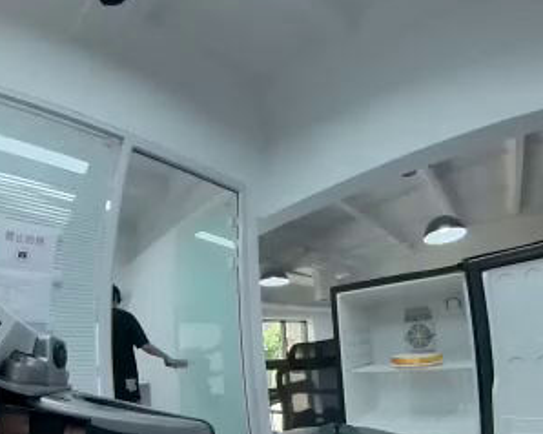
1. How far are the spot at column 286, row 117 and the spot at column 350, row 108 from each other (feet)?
2.3 ft
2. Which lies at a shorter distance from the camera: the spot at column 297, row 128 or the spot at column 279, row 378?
the spot at column 279, row 378
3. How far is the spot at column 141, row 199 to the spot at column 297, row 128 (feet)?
4.5 ft
